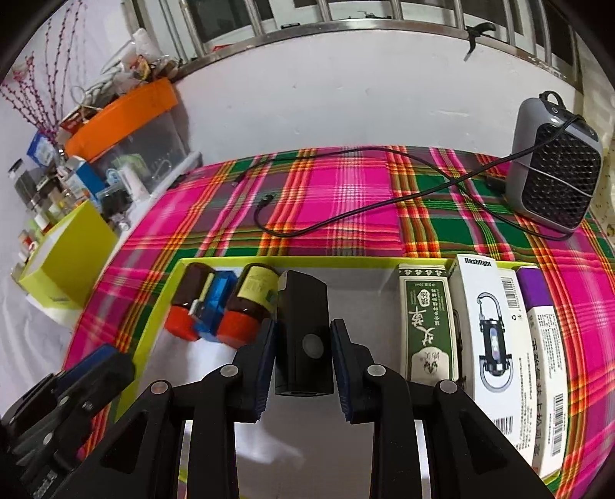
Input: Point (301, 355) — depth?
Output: That's 0.104 meters.
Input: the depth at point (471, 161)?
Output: 0.253 meters.
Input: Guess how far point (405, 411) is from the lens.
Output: 0.056 meters.
